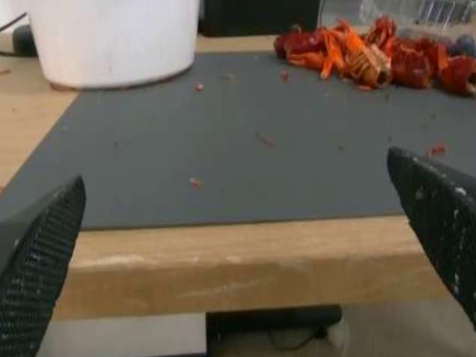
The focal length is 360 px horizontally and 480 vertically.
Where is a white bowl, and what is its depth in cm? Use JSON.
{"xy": [114, 27], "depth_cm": 38.1}
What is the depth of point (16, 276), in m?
0.079
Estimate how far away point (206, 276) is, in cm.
19.2
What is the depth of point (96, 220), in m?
0.214
